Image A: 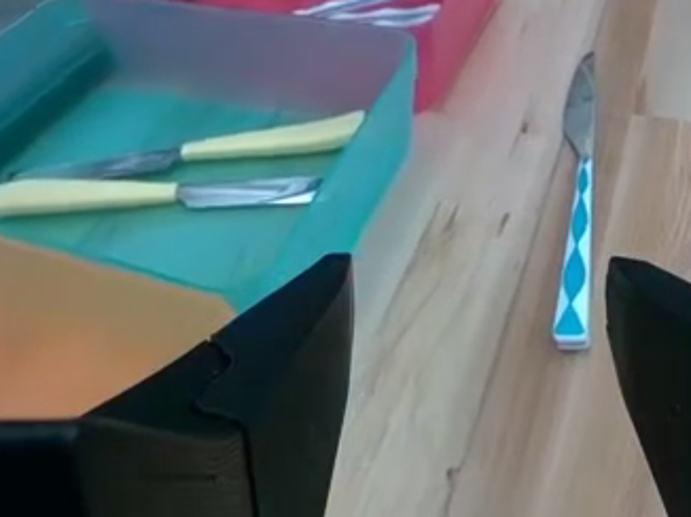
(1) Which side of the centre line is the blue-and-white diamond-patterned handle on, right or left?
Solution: right
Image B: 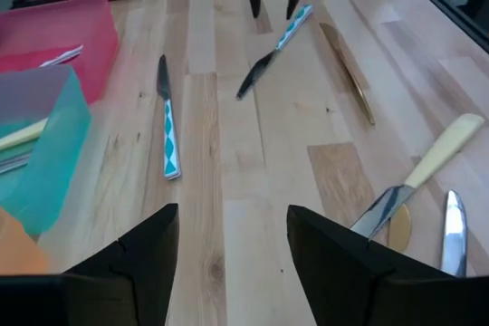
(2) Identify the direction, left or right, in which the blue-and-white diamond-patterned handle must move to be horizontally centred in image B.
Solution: right
